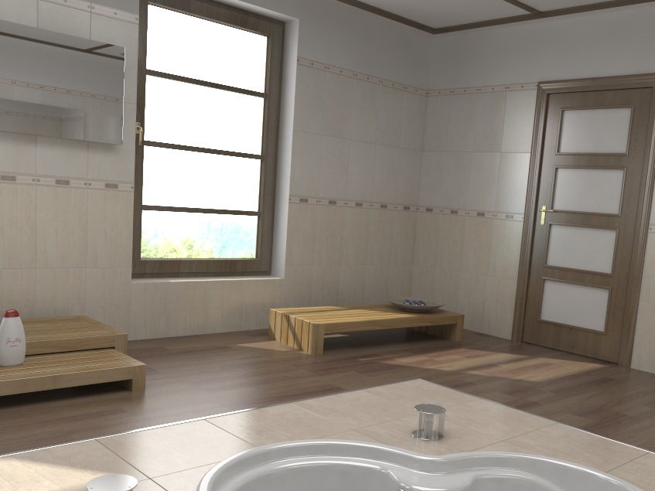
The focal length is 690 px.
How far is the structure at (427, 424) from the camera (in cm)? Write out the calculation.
Endpoints: (428, 404), (428, 440)
Physical size ≈ 17.0 cm
Apparent size = 440 − 404 = 36 px
Distance = focal length × physical size / apparent size = 690 × 17.0 / 36 = 325.8 cm
